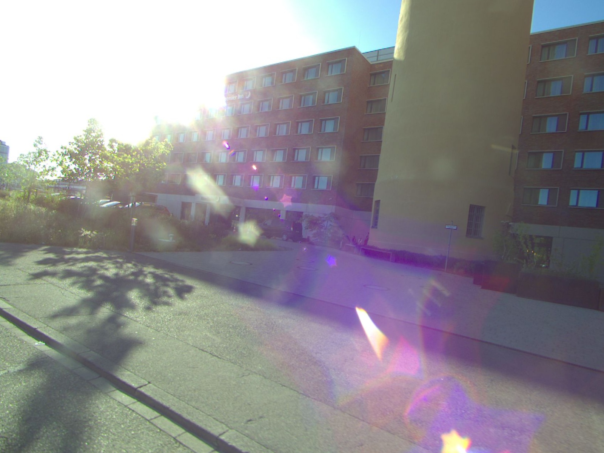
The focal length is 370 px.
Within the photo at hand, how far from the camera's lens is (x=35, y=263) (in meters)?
8.09

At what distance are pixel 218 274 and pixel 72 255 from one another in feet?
12.7

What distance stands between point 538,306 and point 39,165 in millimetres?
33284

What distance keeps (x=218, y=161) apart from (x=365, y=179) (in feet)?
68.2

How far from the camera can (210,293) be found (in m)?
7.42

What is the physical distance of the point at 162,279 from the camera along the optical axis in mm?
8221

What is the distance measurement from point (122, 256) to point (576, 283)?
44.3 feet

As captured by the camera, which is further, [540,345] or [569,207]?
[569,207]

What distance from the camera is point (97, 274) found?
780cm

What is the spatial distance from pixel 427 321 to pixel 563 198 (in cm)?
3069

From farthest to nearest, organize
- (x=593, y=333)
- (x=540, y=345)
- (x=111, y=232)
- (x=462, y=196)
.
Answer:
(x=462, y=196)
(x=111, y=232)
(x=593, y=333)
(x=540, y=345)

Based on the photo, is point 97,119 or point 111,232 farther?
point 97,119

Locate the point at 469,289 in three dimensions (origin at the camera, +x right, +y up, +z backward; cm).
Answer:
(579, -210, -1299)

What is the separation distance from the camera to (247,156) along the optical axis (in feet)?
155

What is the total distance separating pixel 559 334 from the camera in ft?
24.6

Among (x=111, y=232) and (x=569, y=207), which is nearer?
(x=111, y=232)

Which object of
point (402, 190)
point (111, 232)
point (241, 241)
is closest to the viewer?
point (111, 232)

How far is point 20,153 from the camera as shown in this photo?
28228 millimetres

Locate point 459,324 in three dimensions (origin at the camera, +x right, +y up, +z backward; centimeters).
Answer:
(315, -190, -750)

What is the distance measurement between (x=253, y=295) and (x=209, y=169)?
45.8m

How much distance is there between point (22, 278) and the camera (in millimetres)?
6560

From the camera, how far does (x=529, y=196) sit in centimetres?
4010

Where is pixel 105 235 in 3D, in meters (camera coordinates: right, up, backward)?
(-7.25, -0.33, -13.56)
